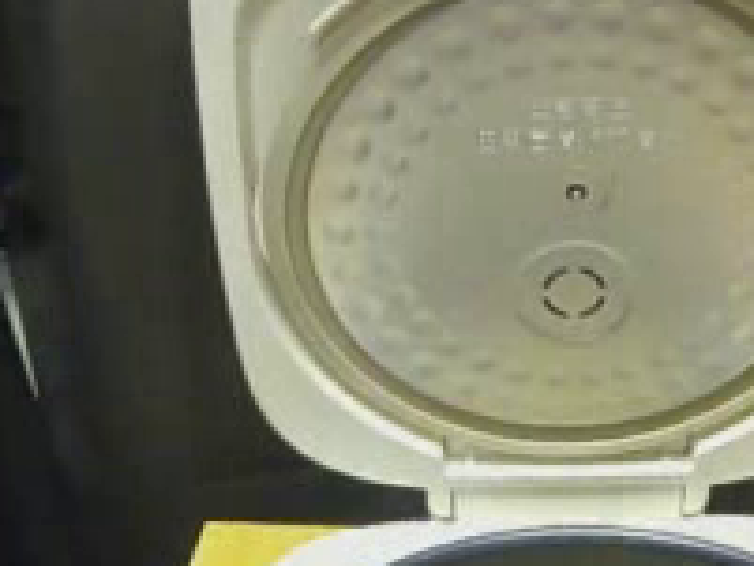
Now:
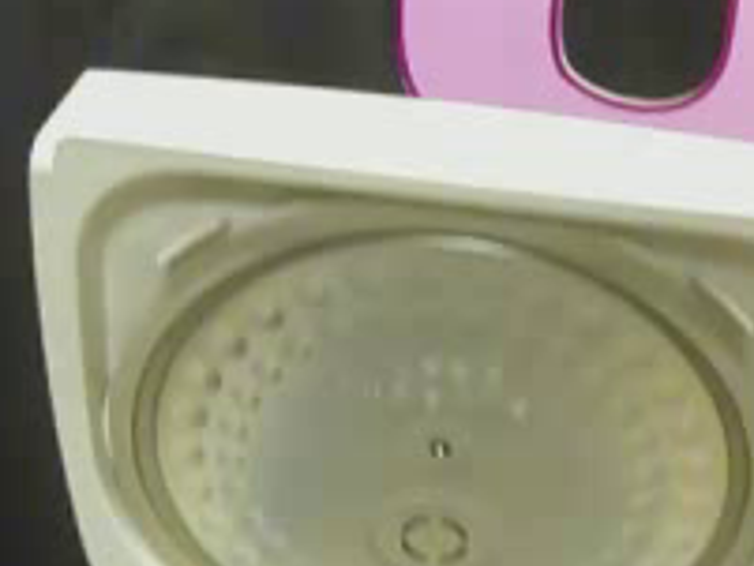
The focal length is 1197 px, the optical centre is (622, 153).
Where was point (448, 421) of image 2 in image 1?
[584, 161]
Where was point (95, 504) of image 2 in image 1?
[250, 302]
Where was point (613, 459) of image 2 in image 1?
[736, 183]
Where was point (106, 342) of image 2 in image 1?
[257, 128]
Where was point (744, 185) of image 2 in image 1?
out of view
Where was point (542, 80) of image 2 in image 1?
out of view
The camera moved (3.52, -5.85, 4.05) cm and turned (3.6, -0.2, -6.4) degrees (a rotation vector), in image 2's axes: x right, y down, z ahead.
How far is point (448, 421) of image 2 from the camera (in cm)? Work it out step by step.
Match in image 1: (584, 161)
Lens distortion: too large to triangulate
Depth ≈ 31.2 cm
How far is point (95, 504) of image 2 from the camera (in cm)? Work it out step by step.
Match in image 1: (250, 302)
Lens distortion: too large to triangulate
Depth ≈ 31.6 cm
